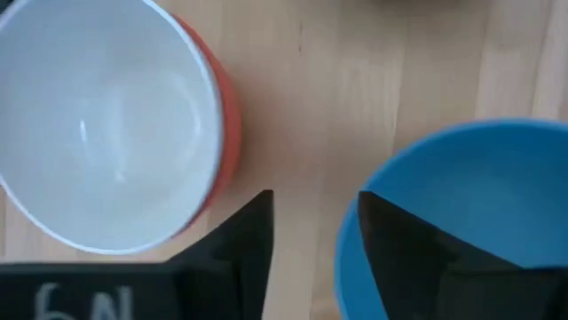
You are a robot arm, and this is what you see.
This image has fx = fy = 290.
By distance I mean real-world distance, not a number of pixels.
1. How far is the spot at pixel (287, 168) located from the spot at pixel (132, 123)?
roughly 4.8 inches
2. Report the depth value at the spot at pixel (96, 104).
Maybe 7.9 inches.
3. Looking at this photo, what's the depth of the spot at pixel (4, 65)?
Roughly 6.1 inches.
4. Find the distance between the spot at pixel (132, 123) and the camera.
It's about 8.4 inches away.
